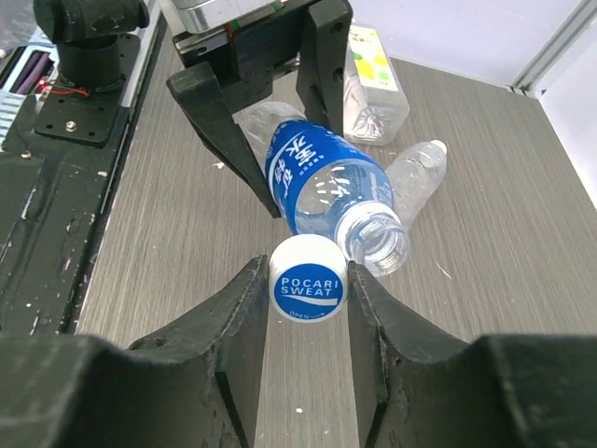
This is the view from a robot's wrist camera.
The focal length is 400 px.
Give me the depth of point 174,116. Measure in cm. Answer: 49.8 cm.
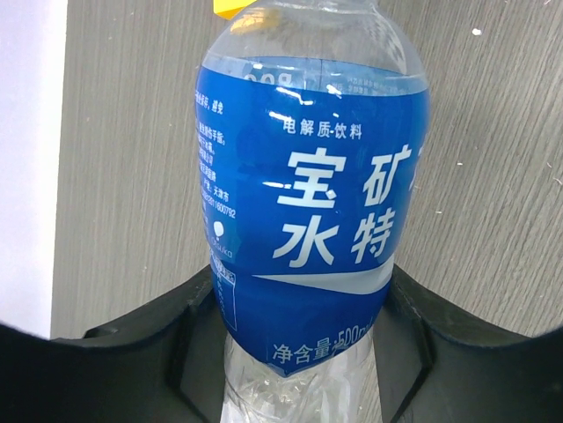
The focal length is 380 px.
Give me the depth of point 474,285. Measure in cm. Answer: 24.1 cm.
